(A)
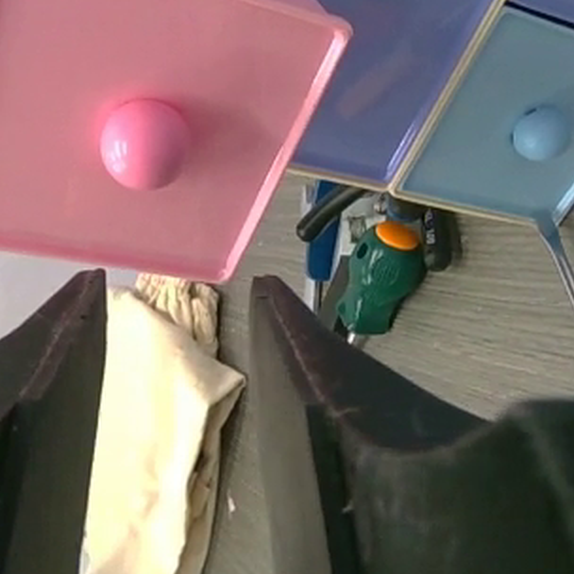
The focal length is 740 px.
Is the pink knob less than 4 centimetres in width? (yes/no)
Yes.
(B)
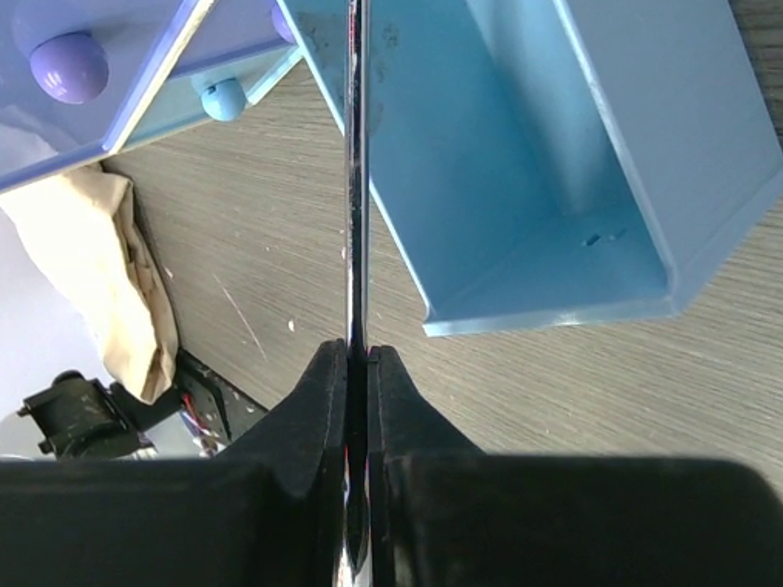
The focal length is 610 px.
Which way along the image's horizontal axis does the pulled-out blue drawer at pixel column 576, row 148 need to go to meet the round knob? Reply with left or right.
Left.
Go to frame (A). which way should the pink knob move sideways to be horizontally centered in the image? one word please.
Right.
